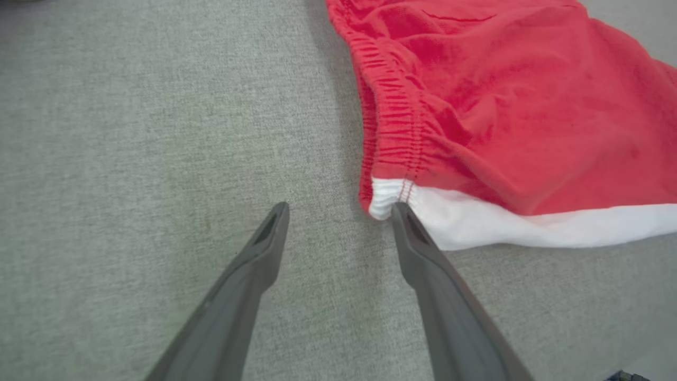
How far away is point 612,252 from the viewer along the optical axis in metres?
0.137

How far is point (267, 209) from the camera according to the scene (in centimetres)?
10.7

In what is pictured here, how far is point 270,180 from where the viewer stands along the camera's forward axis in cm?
11.0

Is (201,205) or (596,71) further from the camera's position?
(596,71)

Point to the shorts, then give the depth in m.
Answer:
(502, 105), 0.136 m

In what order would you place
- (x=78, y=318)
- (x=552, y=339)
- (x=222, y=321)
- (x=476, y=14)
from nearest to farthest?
(x=222, y=321) → (x=78, y=318) → (x=552, y=339) → (x=476, y=14)

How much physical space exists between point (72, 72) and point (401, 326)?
18.7 cm

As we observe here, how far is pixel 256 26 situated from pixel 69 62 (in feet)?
0.298

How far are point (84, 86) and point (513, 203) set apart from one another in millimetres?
202

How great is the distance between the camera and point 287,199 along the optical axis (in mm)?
109

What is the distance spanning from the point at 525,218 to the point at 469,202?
3.4 centimetres

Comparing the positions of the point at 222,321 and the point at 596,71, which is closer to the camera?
the point at 222,321

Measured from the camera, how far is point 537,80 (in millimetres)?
151

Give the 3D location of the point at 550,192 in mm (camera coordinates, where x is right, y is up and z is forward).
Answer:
(103, -5, 120)

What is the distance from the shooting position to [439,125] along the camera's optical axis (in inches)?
4.33

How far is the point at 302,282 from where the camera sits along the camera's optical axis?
0.102m

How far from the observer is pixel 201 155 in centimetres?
10.9

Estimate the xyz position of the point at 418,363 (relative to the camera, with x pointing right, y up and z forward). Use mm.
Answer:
(33, -75, 103)
